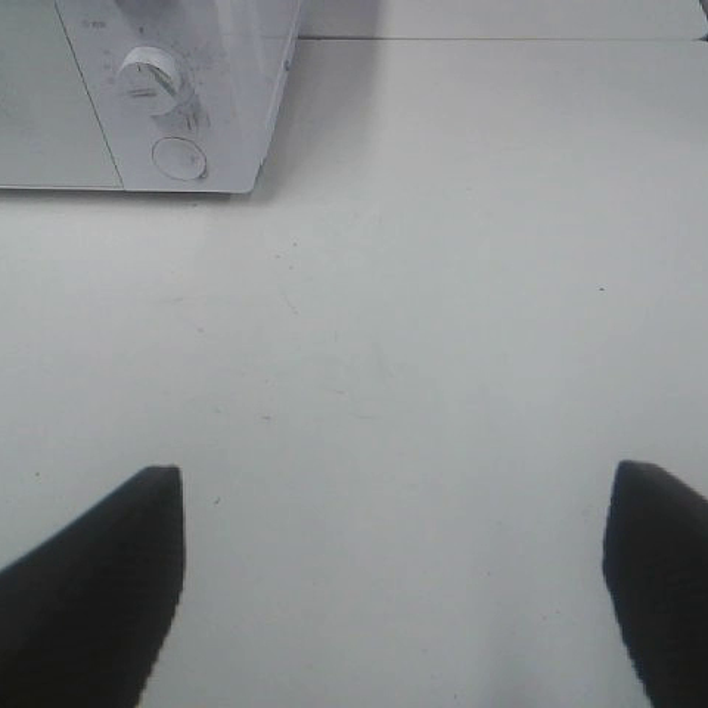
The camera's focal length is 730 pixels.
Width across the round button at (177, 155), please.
0.035 m.
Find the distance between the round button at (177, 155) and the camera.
0.500 m.
